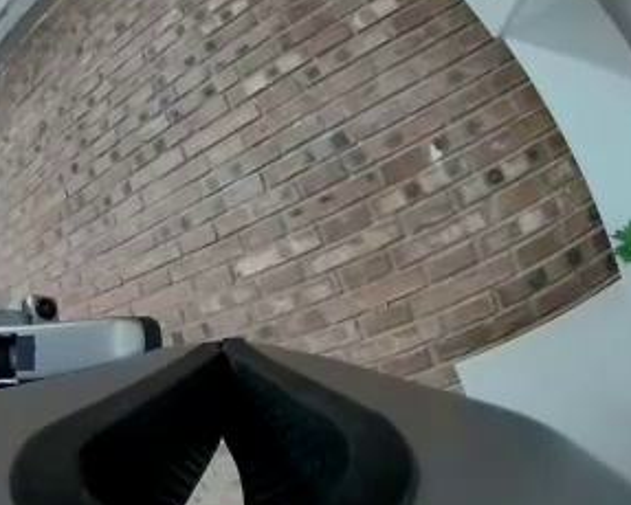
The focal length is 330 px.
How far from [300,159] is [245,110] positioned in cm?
19.4

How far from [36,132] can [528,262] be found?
5.242 ft

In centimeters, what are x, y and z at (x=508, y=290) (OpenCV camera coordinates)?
(42.1, 9.4, 73.1)

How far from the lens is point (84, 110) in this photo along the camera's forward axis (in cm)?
86.7

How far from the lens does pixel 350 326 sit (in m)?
0.80

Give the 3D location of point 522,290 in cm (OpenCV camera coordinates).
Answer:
(45.1, 9.6, 72.6)

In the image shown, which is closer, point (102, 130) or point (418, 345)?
point (418, 345)

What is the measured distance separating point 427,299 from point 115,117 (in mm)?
1004

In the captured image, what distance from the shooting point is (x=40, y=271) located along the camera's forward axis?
0.99m

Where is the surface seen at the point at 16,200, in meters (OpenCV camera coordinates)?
(-1.175, -0.154, 0.979)

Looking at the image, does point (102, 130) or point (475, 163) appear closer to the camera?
point (475, 163)

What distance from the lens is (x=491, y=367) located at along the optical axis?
581mm

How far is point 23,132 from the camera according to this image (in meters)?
0.94

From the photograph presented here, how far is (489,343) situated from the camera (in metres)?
0.75

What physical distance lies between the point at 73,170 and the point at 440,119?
110.9cm

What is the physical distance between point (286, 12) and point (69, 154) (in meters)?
0.86

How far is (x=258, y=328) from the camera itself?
847 mm

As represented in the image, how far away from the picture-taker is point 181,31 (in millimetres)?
773

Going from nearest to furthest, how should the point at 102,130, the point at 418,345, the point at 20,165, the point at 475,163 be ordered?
the point at 475,163
the point at 418,345
the point at 102,130
the point at 20,165

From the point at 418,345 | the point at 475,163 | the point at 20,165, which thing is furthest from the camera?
the point at 20,165

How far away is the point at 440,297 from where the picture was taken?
0.76m

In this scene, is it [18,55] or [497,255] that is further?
[18,55]

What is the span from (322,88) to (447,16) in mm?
349
